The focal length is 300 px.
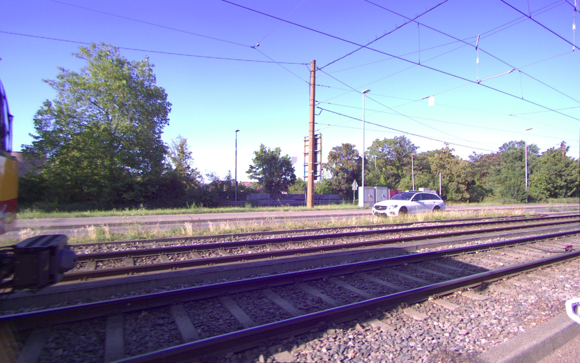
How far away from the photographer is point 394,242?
742cm

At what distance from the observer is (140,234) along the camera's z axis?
26.0ft

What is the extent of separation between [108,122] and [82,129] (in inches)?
115

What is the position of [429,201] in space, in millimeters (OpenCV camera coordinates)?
(8153, 977, 17639)

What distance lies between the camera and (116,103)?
87.0 ft

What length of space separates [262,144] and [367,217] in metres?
28.8

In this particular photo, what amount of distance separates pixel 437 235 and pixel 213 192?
26.5 m

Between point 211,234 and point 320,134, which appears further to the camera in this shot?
point 320,134

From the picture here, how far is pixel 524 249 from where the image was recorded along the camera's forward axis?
7638 mm

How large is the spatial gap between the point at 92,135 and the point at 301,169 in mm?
17585

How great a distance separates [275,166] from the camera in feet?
121

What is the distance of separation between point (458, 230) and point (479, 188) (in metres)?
49.1

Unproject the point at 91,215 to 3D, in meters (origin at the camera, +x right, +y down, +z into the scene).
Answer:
(-8.86, 1.35, 13.12)

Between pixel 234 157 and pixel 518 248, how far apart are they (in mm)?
30148

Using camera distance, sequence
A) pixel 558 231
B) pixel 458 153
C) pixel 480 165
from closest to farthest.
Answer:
1. pixel 558 231
2. pixel 458 153
3. pixel 480 165

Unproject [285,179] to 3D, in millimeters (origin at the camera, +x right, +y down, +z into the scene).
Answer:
(-923, -504, 39339)

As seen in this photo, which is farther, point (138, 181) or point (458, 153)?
point (458, 153)

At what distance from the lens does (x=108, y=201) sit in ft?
83.1

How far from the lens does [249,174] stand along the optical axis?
1613 inches

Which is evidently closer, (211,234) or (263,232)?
(211,234)

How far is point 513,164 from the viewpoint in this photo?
51.8 metres

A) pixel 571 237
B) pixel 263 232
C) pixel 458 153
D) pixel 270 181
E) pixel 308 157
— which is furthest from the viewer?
pixel 458 153

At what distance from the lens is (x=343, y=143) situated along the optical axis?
4771cm
